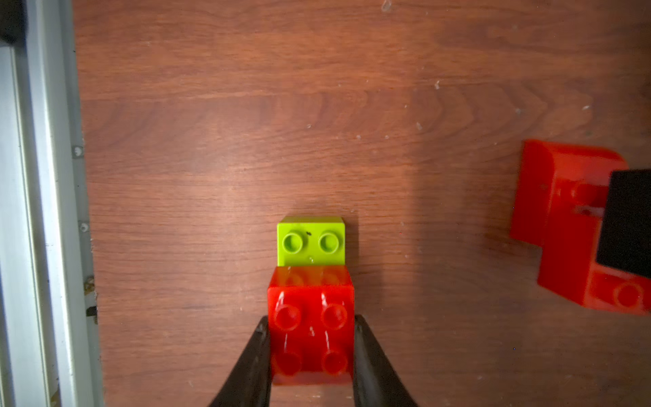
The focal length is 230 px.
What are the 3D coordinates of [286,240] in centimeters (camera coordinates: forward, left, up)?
(10.2, 1.2, -1.7)

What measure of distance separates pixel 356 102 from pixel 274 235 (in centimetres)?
7.9

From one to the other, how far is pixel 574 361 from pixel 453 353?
0.06 m

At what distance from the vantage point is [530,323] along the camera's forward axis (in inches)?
4.83

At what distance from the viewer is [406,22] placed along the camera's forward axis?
0.367 feet

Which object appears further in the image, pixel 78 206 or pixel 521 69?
pixel 78 206

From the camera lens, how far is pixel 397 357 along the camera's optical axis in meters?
0.13

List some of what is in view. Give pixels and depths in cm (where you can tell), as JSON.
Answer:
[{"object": "lime brick", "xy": [311, 241], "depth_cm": 10.3}, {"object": "table", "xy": [211, 141], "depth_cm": 12.4}, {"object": "black brick", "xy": [627, 219]}, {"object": "red brick", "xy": [309, 306], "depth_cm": 8.3}]

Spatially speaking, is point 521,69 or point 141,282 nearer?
point 521,69

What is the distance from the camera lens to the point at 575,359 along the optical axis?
12.4cm

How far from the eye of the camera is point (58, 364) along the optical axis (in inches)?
5.38

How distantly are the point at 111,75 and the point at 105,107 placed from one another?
16 mm

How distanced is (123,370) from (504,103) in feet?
0.83

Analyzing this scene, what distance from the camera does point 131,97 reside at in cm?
12.5

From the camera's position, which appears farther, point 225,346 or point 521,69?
point 225,346

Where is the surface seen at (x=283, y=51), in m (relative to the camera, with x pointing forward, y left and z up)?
(0.118, 0.016, 0.071)

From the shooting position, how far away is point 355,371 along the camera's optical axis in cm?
8.3

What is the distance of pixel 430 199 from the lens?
0.12 m
